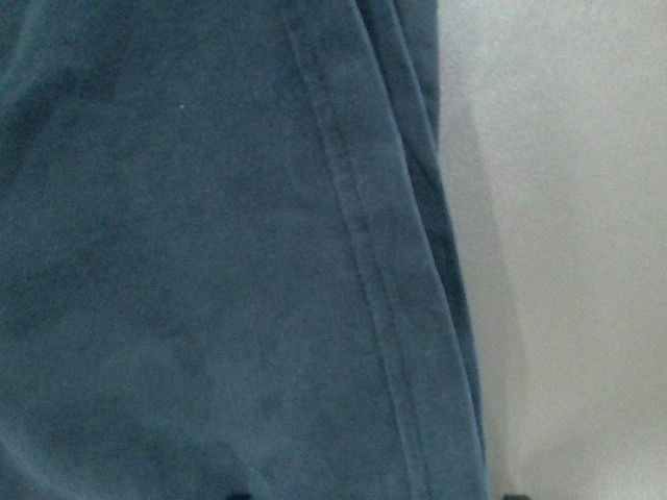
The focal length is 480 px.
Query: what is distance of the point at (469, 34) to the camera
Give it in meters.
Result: Close to 0.137 m.
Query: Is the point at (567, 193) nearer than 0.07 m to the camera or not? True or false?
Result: false
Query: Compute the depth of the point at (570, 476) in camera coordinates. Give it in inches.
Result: About 5.5 in from the camera.
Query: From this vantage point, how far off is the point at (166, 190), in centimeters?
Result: 14.7 cm or so.
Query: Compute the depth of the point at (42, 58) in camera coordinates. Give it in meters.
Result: The depth is 0.144 m.
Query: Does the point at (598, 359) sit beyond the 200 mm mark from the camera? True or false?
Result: false
